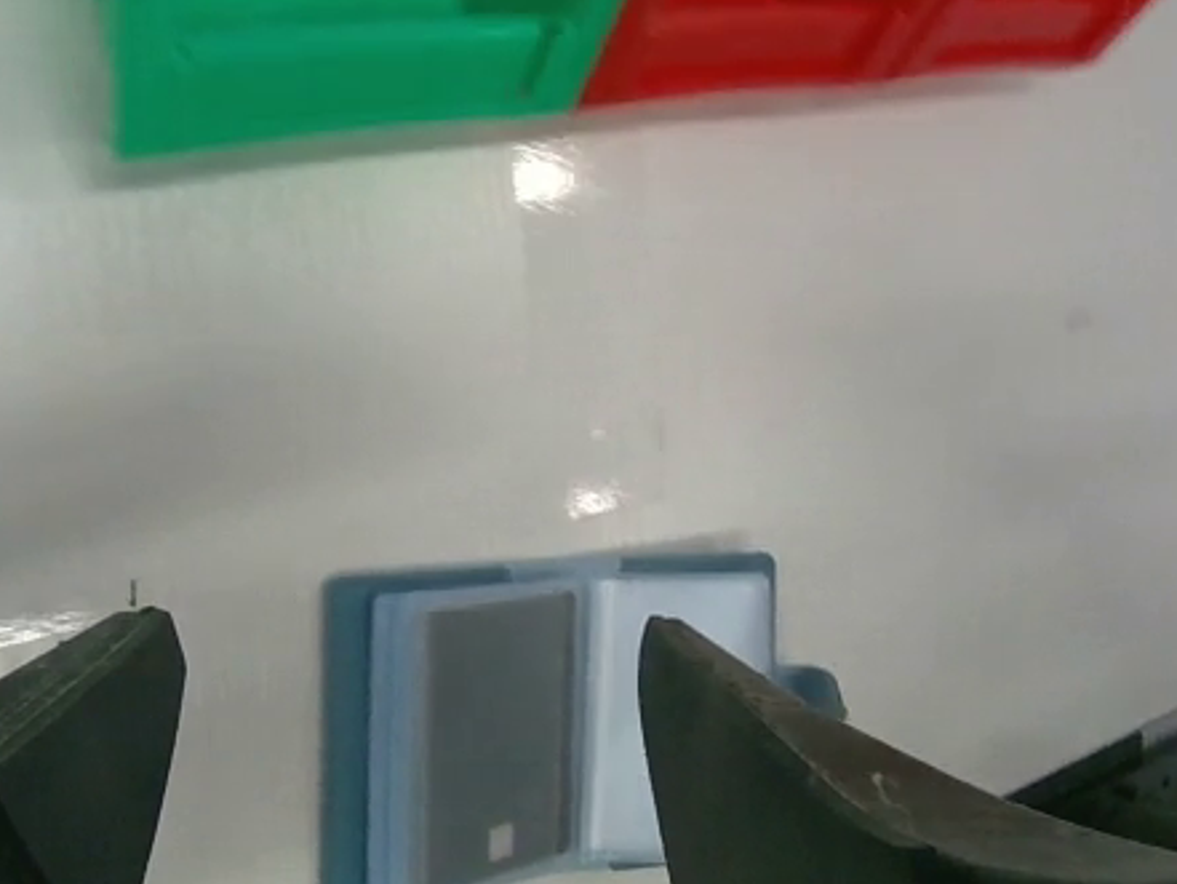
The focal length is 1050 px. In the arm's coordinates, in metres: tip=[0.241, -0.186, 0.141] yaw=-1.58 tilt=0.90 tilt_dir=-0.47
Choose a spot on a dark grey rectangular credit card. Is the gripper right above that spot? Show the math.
Dark grey rectangular credit card: pixel (497, 738)
Where the gripper would land: (166, 526)
Offset right in the image ≈ 0.097 m
Offset up in the image ≈ -0.068 m
Image right, in the arm's axes = (cos(yaw), sin(yaw)) = (cos(-1.58), sin(-1.58)) = (-0.009, -1.000)
Image up, in the arm's axes = (-sin(yaw), cos(yaw)) = (1.000, -0.009)
Move = offset right × image right + offset up × image up = 0.097 × (-0.009, -1.000) + (-0.068) × (1.000, -0.009) = (-0.069, -0.096) m
Target = tip + move = (0.241, -0.186) + (-0.069, -0.096) = (0.172, -0.282) m
Length of the move = √((-0.069)² + (-0.096)²) = 0.118 m
Lined up (within 0.02 m)? 0.118 ≥ 0.02, so no
